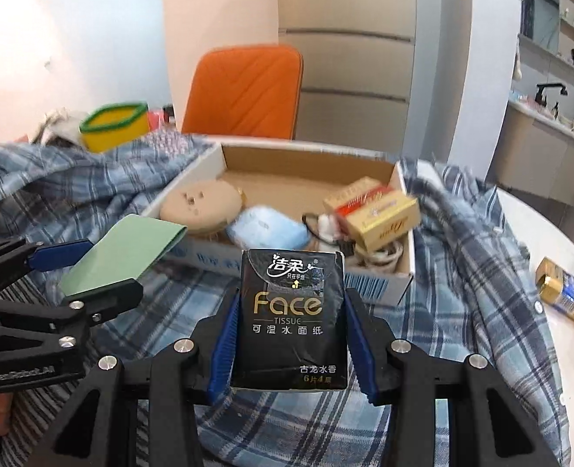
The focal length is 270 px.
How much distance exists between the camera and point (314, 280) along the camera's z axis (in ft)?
0.382

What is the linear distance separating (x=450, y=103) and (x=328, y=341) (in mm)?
1321

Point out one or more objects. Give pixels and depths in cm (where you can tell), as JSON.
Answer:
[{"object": "gold-and-red carton", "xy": [383, 210], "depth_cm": 20.3}, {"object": "round beige disc", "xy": [200, 203], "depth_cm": 24.5}, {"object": "bare white tabletop", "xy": [553, 236]}, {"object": "gold packet", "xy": [562, 291]}, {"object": "pale blue packet", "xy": [266, 232], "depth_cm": 22.3}, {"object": "open shallow cardboard box", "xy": [305, 158], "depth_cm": 33.3}]

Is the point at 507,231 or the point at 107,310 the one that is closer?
the point at 107,310

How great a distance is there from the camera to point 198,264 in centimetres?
22.9

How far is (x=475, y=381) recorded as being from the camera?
2.19 inches

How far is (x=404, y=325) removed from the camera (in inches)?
7.23

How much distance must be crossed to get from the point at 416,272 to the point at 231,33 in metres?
1.640

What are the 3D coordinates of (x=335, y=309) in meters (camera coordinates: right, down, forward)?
(0.021, 0.032, 0.110)

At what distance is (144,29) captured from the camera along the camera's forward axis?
2.124 meters

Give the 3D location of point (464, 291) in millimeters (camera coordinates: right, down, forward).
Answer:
(161, 54, 201)

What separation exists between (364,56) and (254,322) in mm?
1020

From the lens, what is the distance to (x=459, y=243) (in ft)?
0.717

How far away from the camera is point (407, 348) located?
7.5 centimetres

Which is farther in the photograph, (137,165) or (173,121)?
(173,121)

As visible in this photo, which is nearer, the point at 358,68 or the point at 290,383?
the point at 290,383

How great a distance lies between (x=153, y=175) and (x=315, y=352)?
349 millimetres

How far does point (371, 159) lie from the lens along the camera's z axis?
31.0 cm
